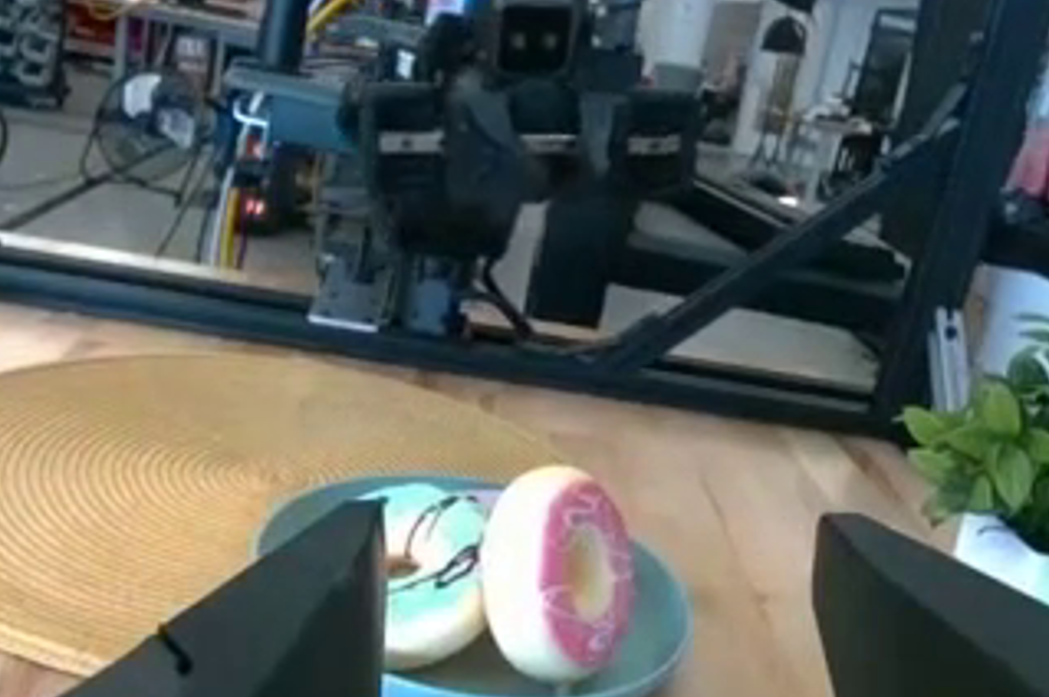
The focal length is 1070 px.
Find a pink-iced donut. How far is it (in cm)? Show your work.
Pixel: (557, 553)
Opposite edges: (557, 468), (557, 682)
Apparent size = 682 − 468 = 214 px
True size ≈ 7.9 cm
Distance = focal length × true size / apparent size = 1070 × 7.9 / 214 = 39.5 cm
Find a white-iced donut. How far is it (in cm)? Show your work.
Pixel: (432, 517)
Opposite edges: (425, 483), (442, 660)
Apparent size = √((442 − 425)² + (660 − 483)²) = 178 px
True size ≈ 7.4 cm
Distance = focal length × true size / apparent size = 1070 × 7.4 / 178 = 44.5 cm
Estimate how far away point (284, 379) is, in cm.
68.1
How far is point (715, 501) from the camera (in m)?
0.63
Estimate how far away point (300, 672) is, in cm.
7.4
